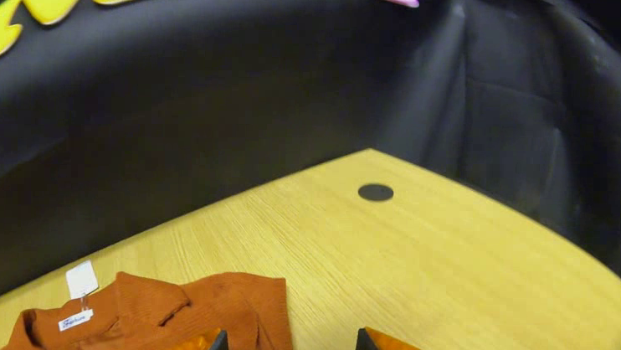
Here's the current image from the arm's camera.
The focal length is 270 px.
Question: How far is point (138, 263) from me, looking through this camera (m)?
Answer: 0.264 m.

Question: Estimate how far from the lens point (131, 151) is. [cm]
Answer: 26.3 cm.

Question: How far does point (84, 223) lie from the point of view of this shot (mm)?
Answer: 249 mm.

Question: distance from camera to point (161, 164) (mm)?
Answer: 294 mm.

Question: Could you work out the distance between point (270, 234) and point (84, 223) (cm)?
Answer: 25.0 cm.

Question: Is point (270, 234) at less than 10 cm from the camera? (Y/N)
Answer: N.

